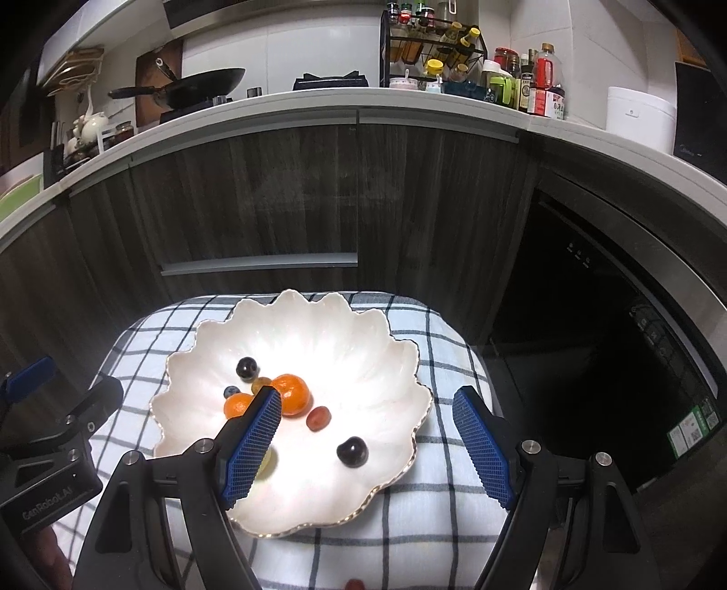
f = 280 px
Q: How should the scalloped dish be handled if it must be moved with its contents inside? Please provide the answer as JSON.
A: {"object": "scalloped dish", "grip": "support it from beneath on opposite sides", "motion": "lift slowly and keep it level", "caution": "avoid knocking the rim and letting the round contents roll out"}
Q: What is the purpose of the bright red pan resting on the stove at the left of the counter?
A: The pan is black, not red; it is for cooking.
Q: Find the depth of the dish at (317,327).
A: It's roughly 35.1 centimeters from the lens.
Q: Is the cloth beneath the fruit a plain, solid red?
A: No, it is white with dark checks.
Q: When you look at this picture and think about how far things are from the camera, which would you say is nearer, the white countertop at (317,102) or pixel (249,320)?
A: Pixel (249,320) is closest.
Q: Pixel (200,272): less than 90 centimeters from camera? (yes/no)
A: yes
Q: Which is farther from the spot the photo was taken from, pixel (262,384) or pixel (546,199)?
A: That's pixel (546,199).
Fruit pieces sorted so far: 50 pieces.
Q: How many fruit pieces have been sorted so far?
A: 50 pieces.
